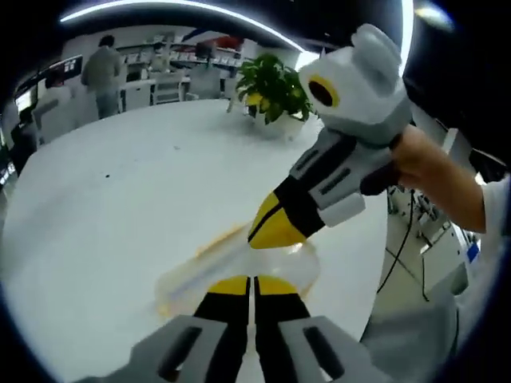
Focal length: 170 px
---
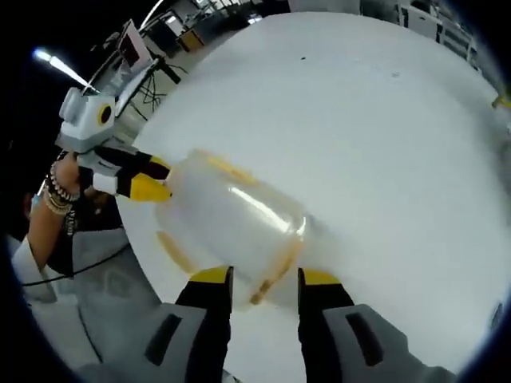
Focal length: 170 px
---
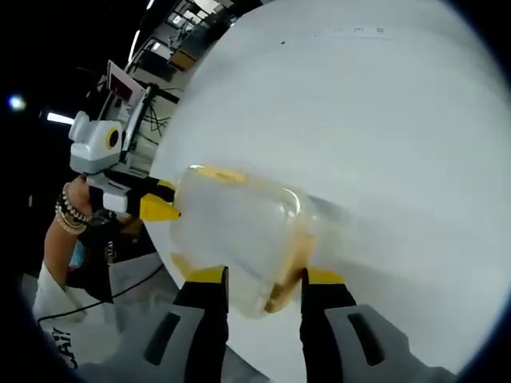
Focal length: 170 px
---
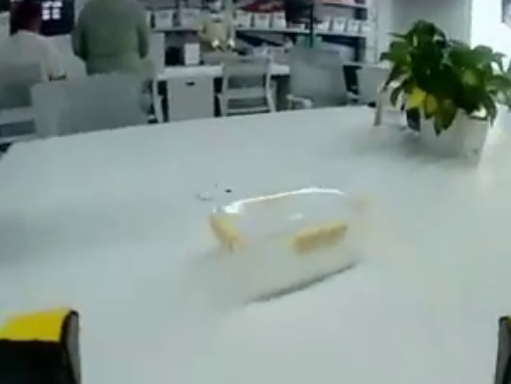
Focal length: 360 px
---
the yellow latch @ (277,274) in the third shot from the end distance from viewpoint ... 183 mm
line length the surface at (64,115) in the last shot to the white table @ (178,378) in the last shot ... 1236 mm
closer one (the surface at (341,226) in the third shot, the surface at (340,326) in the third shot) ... the surface at (340,326) in the third shot
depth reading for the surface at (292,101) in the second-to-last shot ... 214 mm
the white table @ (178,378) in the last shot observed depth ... 281 mm
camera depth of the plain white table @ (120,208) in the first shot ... 243 mm
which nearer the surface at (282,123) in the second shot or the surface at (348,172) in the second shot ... the surface at (348,172) in the second shot
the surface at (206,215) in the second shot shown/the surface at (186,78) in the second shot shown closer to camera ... the surface at (206,215) in the second shot shown
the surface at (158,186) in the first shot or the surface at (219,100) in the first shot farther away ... the surface at (219,100) in the first shot
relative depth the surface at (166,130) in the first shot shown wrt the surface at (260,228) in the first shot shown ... 367 mm
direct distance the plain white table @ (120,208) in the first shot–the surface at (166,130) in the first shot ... 378 mm
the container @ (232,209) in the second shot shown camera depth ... 230 mm
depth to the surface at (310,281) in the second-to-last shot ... 85 mm
